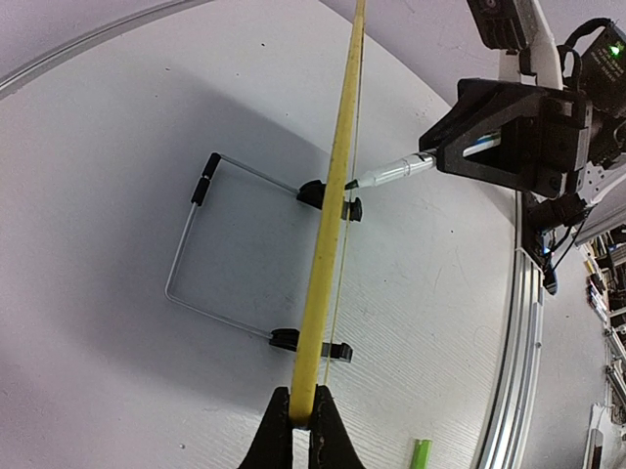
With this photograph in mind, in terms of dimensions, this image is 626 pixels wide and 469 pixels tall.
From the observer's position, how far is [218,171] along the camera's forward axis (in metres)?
0.331

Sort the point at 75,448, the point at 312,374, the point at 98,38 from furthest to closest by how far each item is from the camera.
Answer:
the point at 98,38 > the point at 75,448 > the point at 312,374

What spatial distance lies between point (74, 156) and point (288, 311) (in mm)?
255

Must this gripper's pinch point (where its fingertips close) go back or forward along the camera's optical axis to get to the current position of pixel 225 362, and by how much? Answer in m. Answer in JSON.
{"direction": "forward", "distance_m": 0.161}

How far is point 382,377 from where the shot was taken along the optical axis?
0.312 m

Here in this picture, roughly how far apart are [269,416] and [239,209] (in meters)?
0.263

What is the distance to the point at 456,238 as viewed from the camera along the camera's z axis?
0.463 metres

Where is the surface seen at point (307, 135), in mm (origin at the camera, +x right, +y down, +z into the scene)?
(3, -119, 411)

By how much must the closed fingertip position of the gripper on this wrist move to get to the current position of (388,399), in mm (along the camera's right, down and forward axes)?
(85, 122, 209)

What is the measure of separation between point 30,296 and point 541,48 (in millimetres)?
413

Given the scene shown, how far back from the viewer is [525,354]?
0.419 m

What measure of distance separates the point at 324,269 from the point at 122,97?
13.69 inches

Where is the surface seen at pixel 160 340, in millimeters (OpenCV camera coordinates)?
(-115, 89, 238)

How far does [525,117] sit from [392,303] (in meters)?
0.248

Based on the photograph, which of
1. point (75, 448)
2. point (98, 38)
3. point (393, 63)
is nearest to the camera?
point (75, 448)

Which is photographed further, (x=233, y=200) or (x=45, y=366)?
(x=233, y=200)

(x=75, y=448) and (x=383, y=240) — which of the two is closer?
(x=75, y=448)

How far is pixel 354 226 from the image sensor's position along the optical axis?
0.380 meters

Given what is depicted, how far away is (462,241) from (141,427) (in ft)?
1.546

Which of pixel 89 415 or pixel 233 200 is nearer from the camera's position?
pixel 89 415

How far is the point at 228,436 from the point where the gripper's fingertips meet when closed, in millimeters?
187

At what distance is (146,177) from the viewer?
29.1 centimetres

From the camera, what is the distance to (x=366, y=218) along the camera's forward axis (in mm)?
394

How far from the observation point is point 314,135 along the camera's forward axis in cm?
41.7

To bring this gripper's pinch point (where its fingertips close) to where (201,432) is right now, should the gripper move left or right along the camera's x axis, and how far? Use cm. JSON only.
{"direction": "left", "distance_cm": 8.1}

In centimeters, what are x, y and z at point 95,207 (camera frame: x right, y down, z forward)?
(-18.7, -1.9, 25.6)

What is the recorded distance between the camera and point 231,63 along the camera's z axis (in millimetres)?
413
